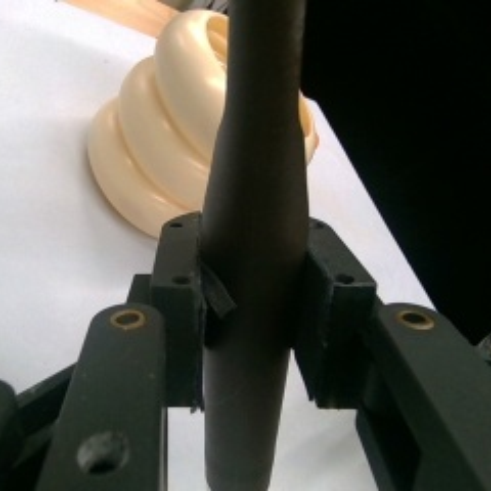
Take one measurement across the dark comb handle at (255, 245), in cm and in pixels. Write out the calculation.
True span ≈ 2.1 cm
Endpoints: (201, 245), (305, 245)
Apparent span = 305 - 201 = 104 px
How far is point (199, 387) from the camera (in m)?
0.085
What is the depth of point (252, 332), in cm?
9.1
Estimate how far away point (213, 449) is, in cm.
11.1
